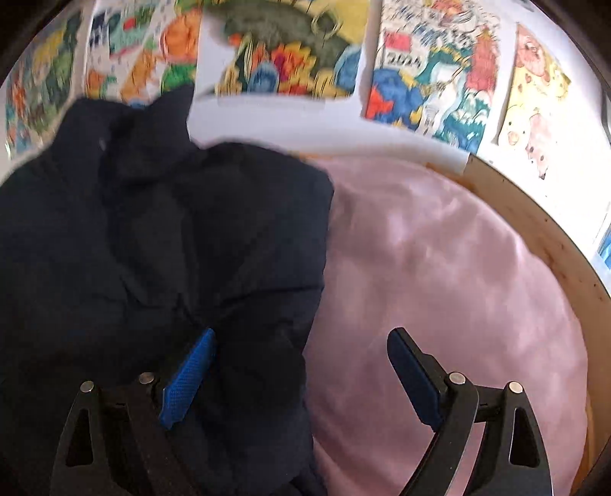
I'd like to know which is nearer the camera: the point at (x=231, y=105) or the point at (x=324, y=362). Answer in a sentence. Of the point at (x=231, y=105) and the point at (x=324, y=362), the lower depth value goes to the point at (x=324, y=362).
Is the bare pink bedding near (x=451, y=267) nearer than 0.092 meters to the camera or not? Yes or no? No
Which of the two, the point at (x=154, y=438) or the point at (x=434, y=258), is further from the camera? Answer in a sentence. Of the point at (x=154, y=438) and the point at (x=434, y=258), the one sitting further away is the point at (x=434, y=258).
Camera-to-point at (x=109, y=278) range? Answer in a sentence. The point at (x=109, y=278) lies at roughly 0.114 meters from the camera.
